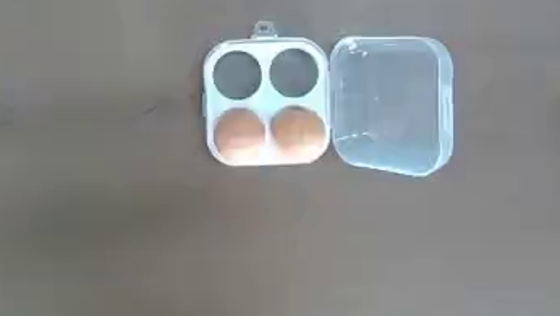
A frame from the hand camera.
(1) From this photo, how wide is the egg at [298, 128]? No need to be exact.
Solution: around 4 centimeters
